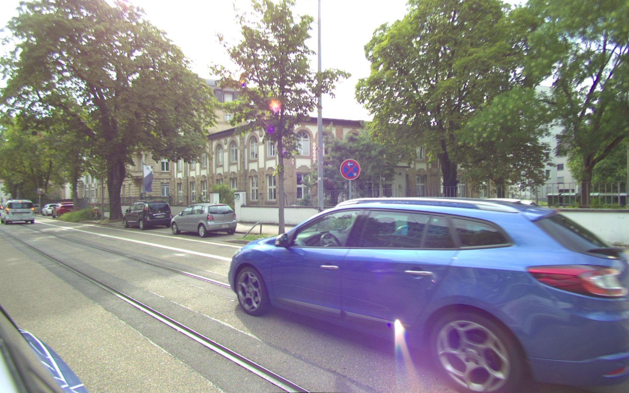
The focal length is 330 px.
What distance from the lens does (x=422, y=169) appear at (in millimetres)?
30873

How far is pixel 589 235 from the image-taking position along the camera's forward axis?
2.09m

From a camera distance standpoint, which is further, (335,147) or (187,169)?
(187,169)

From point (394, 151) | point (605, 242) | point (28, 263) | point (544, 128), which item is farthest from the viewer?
point (394, 151)

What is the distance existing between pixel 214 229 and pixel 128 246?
340 cm

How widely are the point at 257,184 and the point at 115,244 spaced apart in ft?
65.9

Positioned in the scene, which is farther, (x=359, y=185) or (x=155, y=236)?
(x=359, y=185)

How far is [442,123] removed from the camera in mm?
23443

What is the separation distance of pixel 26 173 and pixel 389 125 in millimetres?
51236

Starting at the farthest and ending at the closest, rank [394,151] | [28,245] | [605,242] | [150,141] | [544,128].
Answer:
[150,141]
[394,151]
[544,128]
[28,245]
[605,242]

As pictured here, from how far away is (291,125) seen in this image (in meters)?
11.3

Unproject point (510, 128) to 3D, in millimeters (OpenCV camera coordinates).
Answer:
(10788, -3489, 17535)

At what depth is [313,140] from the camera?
2734 centimetres

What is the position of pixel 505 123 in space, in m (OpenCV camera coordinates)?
(9.26, -3.31, 15.46)

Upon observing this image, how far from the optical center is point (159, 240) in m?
13.1

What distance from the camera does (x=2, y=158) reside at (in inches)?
1598

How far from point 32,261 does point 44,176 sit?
46.2 metres

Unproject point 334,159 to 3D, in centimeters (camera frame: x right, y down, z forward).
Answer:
(162, -223, 2125)

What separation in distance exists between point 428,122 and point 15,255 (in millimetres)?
20107

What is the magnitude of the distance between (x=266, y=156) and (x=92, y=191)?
52008mm

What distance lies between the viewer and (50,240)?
528 inches

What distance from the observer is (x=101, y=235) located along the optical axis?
15323mm

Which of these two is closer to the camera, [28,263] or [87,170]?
[28,263]
